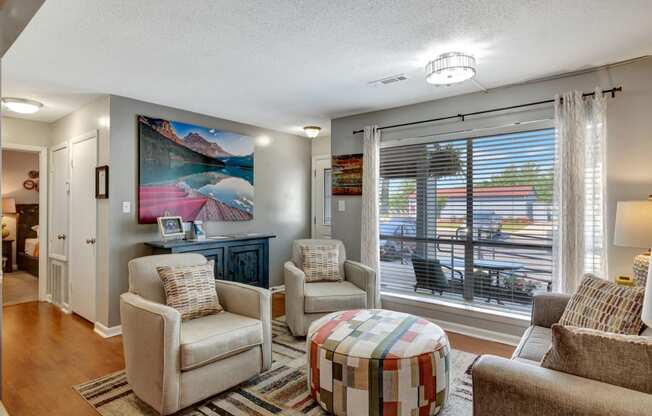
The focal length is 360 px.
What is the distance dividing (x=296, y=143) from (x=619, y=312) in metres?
4.51

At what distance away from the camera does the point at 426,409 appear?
6.46ft

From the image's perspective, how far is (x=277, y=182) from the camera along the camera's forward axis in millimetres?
5266

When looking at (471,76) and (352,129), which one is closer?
(471,76)

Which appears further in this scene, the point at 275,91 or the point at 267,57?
the point at 275,91

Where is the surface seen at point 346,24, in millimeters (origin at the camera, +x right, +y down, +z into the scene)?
(125, -1115, 2172)

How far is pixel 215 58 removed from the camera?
8.80ft

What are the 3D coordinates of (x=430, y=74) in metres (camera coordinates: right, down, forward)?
(0.77, -0.99, 2.64)

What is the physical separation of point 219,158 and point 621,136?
401 cm

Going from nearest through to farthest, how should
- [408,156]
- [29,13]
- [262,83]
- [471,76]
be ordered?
[29,13] → [471,76] → [262,83] → [408,156]

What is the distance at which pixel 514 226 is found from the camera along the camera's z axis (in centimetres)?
333

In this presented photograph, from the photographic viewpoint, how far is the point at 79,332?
3.56 meters

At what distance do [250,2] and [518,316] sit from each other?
330 cm

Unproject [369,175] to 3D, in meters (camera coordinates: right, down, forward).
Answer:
(0.50, -0.37, 4.10)

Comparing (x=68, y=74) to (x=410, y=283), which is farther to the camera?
(x=410, y=283)

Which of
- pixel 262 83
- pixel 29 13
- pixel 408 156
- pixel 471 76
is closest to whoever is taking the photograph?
pixel 29 13

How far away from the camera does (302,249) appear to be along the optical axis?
3.83 meters

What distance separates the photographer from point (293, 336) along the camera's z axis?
3.38 m

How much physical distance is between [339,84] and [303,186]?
262cm

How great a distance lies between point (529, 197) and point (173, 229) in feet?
11.6

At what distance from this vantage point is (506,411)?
4.03 feet

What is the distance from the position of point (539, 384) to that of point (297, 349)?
2210 mm

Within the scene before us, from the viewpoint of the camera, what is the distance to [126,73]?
2.97 m
